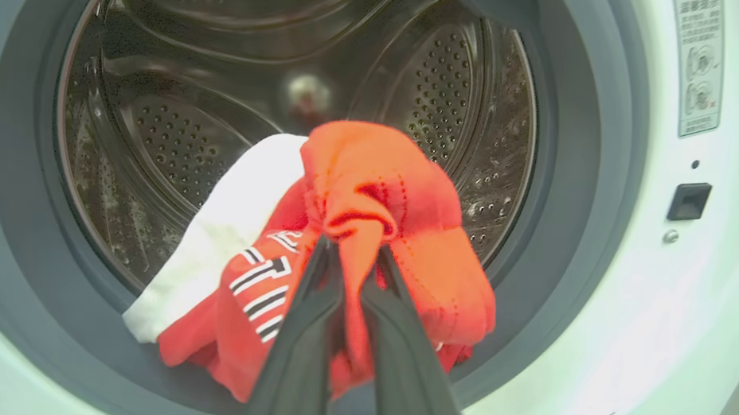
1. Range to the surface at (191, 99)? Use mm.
Approximately 497 mm
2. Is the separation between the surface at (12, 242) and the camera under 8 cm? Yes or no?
No
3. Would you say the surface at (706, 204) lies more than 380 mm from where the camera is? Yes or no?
No
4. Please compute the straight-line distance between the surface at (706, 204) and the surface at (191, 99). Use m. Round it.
Approximately 0.53 m
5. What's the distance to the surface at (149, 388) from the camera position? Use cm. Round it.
Approximately 22 cm
